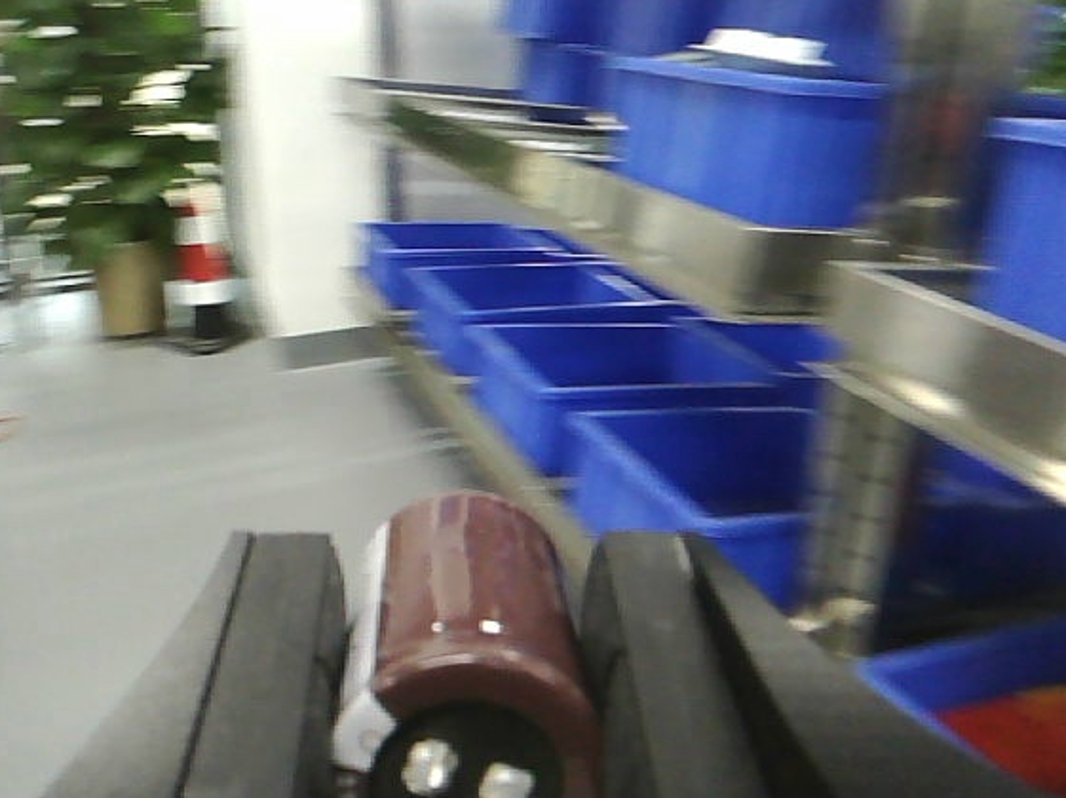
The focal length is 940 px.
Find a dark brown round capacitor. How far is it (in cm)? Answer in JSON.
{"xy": [474, 633], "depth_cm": 10.1}
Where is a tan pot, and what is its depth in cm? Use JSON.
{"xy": [132, 291], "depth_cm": 267.6}
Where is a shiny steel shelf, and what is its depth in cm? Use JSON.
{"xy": [692, 234], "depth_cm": 99.7}
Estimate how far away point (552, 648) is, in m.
0.10
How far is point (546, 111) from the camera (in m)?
2.05
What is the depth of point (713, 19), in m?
1.68
